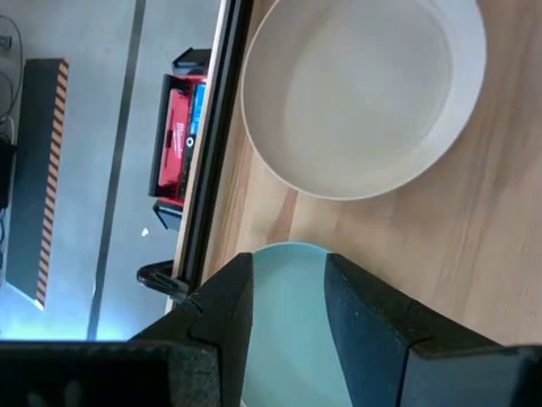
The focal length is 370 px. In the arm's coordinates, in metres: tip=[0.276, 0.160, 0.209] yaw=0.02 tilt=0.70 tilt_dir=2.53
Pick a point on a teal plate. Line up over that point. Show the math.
Teal plate: at (285, 328)
Spot straight below the gripper: (429, 239)
Offset right in the image: about -0.133 m
Offset up in the image: about -0.089 m
Image right, in the arm's axes = (cos(yaw), sin(yaw)) = (cos(0.02), sin(0.02)) = (1.000, 0.020)
Image up, in the arm's axes = (-sin(yaw), cos(yaw)) = (-0.020, 1.000)
Move = offset right * image right + offset up * image up = -0.133 * (1.000, 0.020) + (-0.089) * (-0.020, 1.000) = (-0.131, -0.092) m
Target = tip + move = (0.276, 0.160) + (-0.131, -0.092) = (0.145, 0.068) m
Distance to move = sqrt((-0.131)^2 + (-0.092)^2) = 0.160 m
Lined up to begin with (within 0.02 m)? 0.160 >= 0.02, so no
